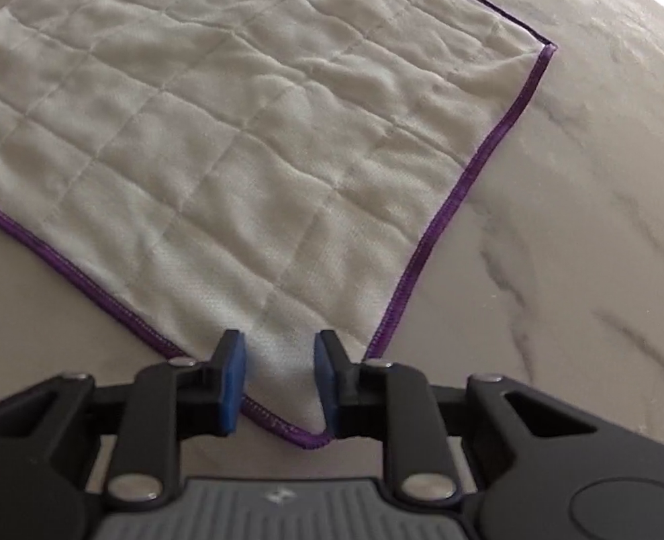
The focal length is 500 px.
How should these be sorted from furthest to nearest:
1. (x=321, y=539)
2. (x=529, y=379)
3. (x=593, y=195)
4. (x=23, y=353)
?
(x=593, y=195), (x=529, y=379), (x=23, y=353), (x=321, y=539)

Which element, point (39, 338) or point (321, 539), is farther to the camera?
point (39, 338)

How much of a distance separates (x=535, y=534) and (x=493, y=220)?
17.8 cm

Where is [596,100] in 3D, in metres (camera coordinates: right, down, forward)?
(0.162, -0.097, 0.259)

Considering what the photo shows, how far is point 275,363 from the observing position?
0.577ft

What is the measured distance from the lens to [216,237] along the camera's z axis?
0.191m

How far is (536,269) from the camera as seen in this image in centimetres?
20.7

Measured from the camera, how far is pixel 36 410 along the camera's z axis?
7.3 centimetres

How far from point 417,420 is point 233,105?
181 millimetres

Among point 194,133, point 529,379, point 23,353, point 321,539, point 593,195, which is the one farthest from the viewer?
point 593,195

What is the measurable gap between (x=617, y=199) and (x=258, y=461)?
211 mm

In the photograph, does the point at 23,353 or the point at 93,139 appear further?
the point at 93,139

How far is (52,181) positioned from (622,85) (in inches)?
13.06

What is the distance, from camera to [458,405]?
0.093m

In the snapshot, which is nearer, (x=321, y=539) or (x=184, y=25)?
(x=321, y=539)

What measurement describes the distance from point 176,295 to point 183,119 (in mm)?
83

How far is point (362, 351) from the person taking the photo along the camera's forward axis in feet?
0.592

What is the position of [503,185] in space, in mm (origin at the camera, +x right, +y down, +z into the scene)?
(81, -38, 222)

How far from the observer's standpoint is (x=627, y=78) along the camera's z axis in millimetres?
275

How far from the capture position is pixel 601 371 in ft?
0.630

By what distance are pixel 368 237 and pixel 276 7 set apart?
0.489 feet

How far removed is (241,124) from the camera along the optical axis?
0.213 meters

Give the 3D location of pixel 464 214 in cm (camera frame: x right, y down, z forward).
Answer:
(5.8, -2.3, 21.3)
